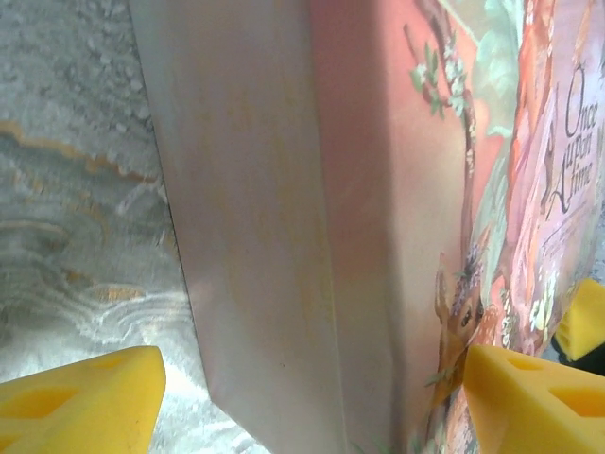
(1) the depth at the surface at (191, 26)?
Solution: 8.1 centimetres
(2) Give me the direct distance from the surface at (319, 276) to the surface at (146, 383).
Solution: 5.0 centimetres
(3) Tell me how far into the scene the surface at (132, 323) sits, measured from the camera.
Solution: 11.8 centimetres
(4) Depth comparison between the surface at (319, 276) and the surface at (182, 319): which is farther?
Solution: the surface at (182, 319)
